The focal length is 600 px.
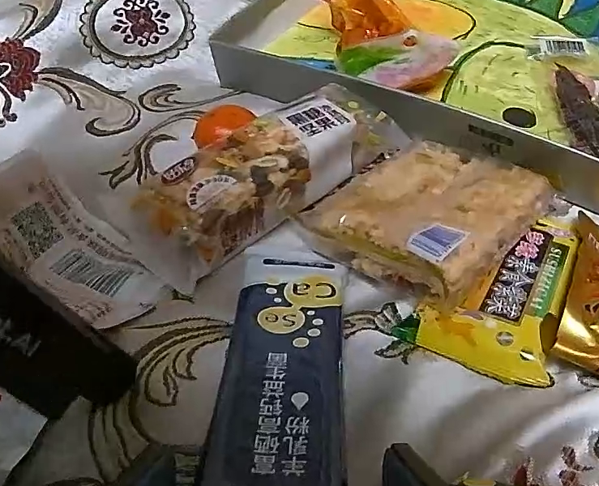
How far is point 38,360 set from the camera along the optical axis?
0.142 m

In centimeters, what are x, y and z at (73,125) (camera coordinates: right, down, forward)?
(-12.2, -6.6, 31.2)

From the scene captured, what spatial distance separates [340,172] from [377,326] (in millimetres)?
82

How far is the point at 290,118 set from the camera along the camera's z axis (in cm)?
27.8

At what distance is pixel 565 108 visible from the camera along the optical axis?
0.322 metres

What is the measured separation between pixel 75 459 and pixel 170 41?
0.295 metres

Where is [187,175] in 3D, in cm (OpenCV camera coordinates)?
(-4.6, -2.8, 24.6)

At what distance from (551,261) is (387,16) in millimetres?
188

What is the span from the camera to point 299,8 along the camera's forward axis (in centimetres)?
42.4

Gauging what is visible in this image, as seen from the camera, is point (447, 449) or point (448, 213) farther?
point (448, 213)

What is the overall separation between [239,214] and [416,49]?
0.492 feet

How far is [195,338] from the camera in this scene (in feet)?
0.663

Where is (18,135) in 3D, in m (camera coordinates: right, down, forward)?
(-0.149, -0.061, 0.297)

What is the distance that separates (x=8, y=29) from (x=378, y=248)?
253mm

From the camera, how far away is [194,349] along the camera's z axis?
7.76 inches

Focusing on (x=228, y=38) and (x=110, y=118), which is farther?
(x=228, y=38)

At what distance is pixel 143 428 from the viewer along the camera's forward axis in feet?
0.556

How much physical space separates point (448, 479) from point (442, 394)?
0.161 feet

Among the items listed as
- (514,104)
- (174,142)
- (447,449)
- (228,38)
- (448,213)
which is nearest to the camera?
(447,449)

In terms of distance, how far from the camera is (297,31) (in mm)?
417

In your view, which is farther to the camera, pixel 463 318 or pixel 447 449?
pixel 463 318

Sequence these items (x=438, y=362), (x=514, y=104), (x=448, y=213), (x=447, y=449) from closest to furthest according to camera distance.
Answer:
(x=447, y=449) → (x=438, y=362) → (x=448, y=213) → (x=514, y=104)

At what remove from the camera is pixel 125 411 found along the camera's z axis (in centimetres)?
17.2
